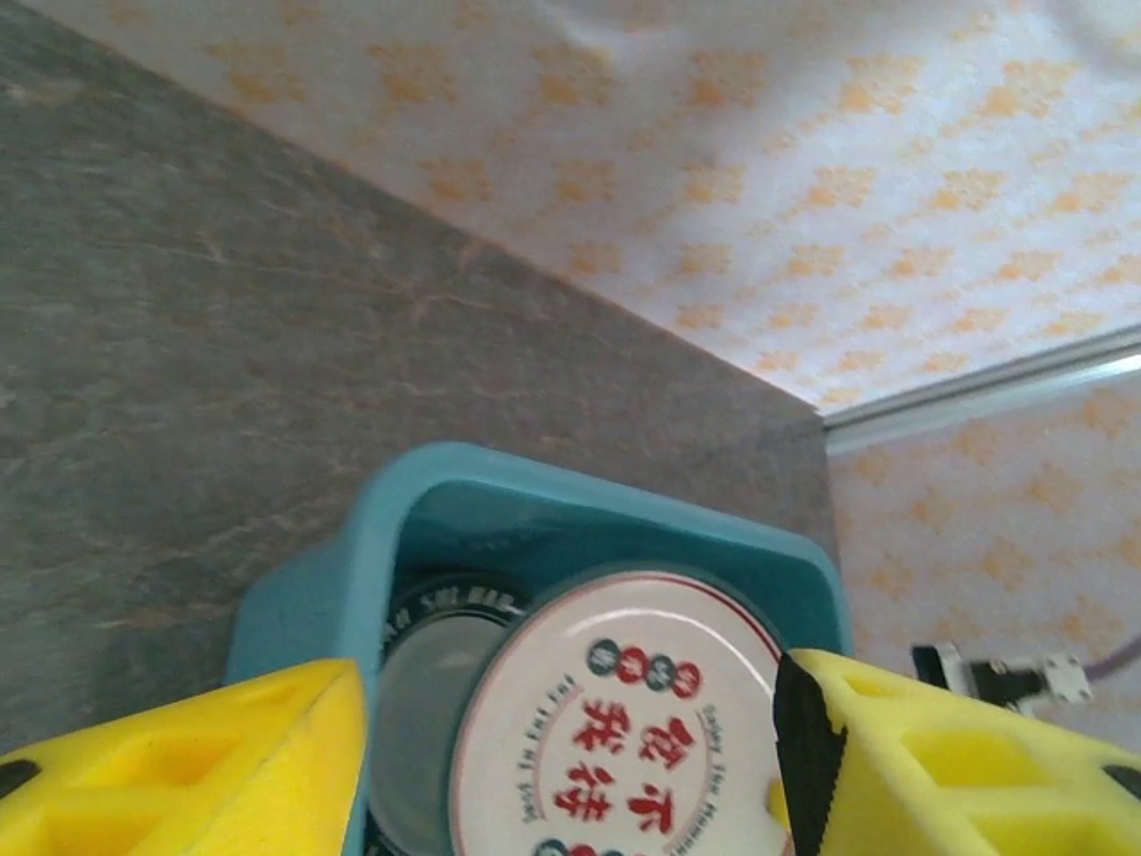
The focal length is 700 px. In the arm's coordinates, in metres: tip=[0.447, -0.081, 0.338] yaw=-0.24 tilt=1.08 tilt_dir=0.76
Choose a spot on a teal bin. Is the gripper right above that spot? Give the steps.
Teal bin: at (450, 503)
Going straight down, the gripper lands at: (65, 703)
Gap right in the image: about 0.094 m
Gap up in the image: about 0.079 m
Image right, in the arm's axes = (cos(yaw), sin(yaw)) = (cos(-0.24), sin(-0.24)) = (0.971, -0.238)
Image up, in the arm's axes = (-sin(yaw), cos(yaw)) = (0.238, 0.971)
Move = gap right * image right + gap up * image up = 0.094 * (0.971, -0.238) + 0.079 * (0.238, 0.971) = (0.110, 0.054) m
Target = tip + move = (0.447, -0.081) + (0.110, 0.054) = (0.557, -0.027) m
Distance to move = sqrt(0.110^2 + 0.054^2) = 0.123 m
Lined up (within 0.02 m)? 0.123 >= 0.02, so no
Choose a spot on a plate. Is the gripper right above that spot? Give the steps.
Plate: at (615, 739)
Going straight down, the gripper lands at: (65, 703)
Gap right in the image: about 0.183 m
Gap up in the image: about -0.015 m
Image right, in the arm's axes = (cos(yaw), sin(yaw)) = (cos(-0.24), sin(-0.24)) = (0.971, -0.238)
Image up, in the arm's axes = (-sin(yaw), cos(yaw)) = (0.238, 0.971)
Move = gap right * image right + gap up * image up = 0.183 * (0.971, -0.238) + (-0.015) * (0.238, 0.971) = (0.174, -0.058) m
Target = tip + move = (0.447, -0.081) + (0.174, -0.058) = (0.621, -0.139) m
Distance to move = sqrt(0.174^2 + (-0.058)^2) = 0.183 m
Lined up (within 0.02 m)? 0.183 >= 0.02, so no
